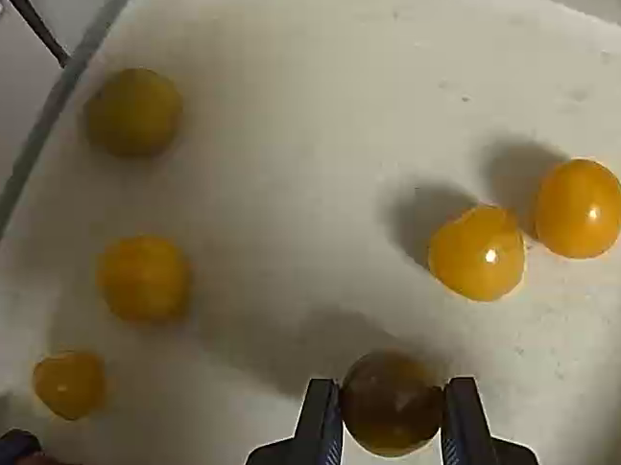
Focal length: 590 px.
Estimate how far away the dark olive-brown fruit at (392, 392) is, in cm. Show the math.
True size ≈ 2.2 cm
Edges: (392, 352), (392, 457)
Size in the image = 457 - 352 = 105 px
Depth = focal length * true size / size in the image = 590 * 2.2 / 105 = 12.4 cm
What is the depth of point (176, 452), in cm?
15.2
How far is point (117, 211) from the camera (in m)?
0.176
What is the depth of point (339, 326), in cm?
14.6
